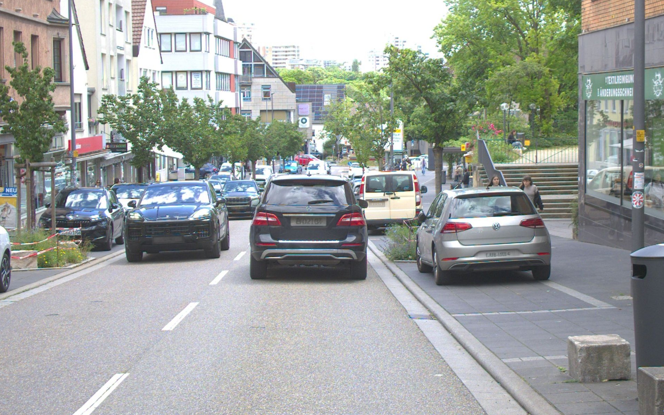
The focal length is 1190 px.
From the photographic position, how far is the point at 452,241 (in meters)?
17.8

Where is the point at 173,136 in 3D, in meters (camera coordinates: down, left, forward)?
(-2.50, 5.58, 42.20)

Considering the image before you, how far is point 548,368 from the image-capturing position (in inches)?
399

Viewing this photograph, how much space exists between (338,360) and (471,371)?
4.21ft

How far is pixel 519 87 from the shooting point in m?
63.0

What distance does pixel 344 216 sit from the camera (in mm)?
18638

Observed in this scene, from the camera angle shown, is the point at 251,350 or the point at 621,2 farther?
the point at 621,2

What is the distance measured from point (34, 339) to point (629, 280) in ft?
30.1

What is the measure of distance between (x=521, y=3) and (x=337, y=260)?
153 feet

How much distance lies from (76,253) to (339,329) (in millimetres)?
12668

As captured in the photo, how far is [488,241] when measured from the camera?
17542 millimetres

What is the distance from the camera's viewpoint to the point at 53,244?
78.0 ft

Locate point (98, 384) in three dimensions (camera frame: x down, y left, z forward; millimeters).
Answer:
(1401, 1863, 9525)

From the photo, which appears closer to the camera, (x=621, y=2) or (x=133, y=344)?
(x=133, y=344)

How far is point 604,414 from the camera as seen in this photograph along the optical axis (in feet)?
26.6

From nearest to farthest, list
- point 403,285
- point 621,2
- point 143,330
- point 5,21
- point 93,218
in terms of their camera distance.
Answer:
point 143,330 → point 403,285 → point 621,2 → point 93,218 → point 5,21

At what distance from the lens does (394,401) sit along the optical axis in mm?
8790

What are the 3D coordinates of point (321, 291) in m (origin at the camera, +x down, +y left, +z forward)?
(1.27, 0.16, 18.16)

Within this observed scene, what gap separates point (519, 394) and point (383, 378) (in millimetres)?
1294

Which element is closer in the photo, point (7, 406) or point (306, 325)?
point (7, 406)

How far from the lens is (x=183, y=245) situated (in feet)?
82.7

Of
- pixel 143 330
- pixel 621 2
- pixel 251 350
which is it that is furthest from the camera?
pixel 621 2

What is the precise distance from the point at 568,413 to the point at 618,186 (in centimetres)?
1940
